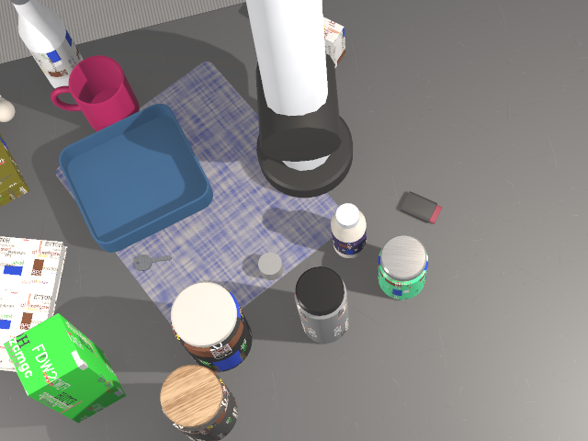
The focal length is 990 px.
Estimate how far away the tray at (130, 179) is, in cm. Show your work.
Physical size: about 18.1 cm
Opposite edges: (78, 206), (192, 148)
Size in pixels = sqrt((192 - 78)^2 + (206 - 148)^2) = 128 px
Distance from the camera = focal length * physical size / size in pixels = 990 * 18.1 / 128 = 140.0 cm
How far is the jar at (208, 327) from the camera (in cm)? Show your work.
Physical size: about 8.4 cm
Opposite edges: (180, 342), (242, 311)
Size in pixels = sqrt((242 - 180)^2 + (342 - 311)^2) = 69 px
Distance from the camera = focal length * physical size / size in pixels = 990 * 8.4 / 69 = 120.5 cm
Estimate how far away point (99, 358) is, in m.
1.262
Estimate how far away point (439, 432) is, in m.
1.265
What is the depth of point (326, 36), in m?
1.390
